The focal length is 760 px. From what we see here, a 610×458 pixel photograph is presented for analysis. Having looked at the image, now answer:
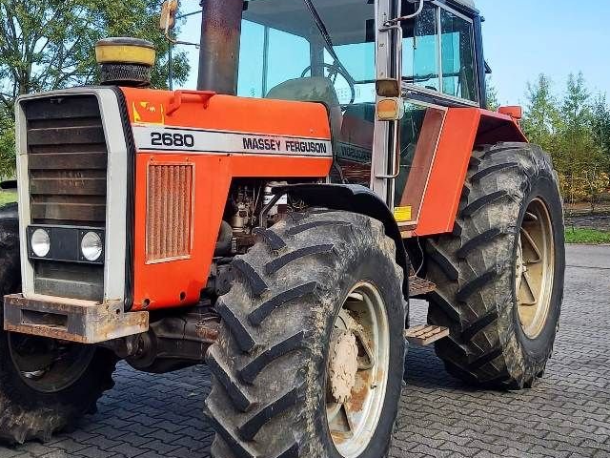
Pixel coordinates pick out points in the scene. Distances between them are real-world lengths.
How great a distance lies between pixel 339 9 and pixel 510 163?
162 centimetres

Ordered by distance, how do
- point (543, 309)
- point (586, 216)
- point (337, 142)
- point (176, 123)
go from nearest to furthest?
point (176, 123)
point (337, 142)
point (543, 309)
point (586, 216)

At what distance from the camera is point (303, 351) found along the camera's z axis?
9.81 ft

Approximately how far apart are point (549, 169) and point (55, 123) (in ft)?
12.7

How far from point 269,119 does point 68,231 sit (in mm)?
1199

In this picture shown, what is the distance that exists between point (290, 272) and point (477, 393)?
108 inches

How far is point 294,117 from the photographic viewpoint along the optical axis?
4.22 m

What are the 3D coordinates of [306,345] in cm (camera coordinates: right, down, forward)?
(0, 46, 299)

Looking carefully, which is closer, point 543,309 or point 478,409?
point 478,409

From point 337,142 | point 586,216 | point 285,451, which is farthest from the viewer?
point 586,216

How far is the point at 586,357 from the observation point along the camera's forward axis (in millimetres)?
6661

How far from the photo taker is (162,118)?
3420mm

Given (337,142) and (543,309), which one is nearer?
(337,142)

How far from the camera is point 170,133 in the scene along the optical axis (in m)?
3.43

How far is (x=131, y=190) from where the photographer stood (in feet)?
10.8

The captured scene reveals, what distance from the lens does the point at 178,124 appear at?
11.4 ft

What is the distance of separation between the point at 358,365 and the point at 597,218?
65.1ft

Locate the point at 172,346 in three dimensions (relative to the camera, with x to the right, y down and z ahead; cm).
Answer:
(-65, 57, 369)

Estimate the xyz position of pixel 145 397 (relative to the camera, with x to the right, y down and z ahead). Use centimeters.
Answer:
(-109, 114, 517)

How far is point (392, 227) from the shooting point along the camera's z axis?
13.3ft

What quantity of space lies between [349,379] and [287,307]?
63cm

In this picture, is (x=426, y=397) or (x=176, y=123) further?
(x=426, y=397)

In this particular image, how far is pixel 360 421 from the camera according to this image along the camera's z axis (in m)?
3.65
